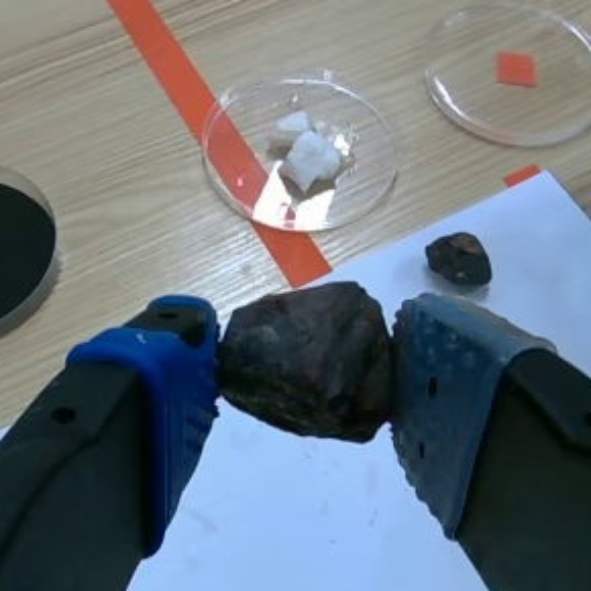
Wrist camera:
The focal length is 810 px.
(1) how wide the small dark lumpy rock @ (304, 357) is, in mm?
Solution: 30mm
